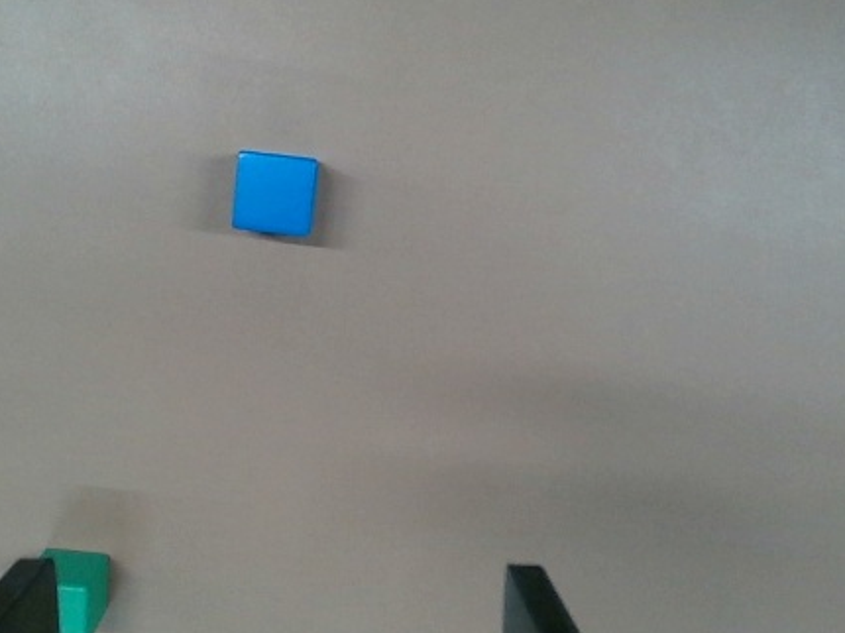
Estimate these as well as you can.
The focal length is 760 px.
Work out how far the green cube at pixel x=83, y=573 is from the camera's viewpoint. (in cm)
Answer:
about 55.3 centimeters
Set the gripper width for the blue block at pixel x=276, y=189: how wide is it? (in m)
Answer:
about 0.050 meters
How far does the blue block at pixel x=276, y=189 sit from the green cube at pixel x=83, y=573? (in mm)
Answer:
about 314 millimeters
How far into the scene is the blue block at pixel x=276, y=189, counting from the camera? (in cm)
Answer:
about 48.3 centimeters
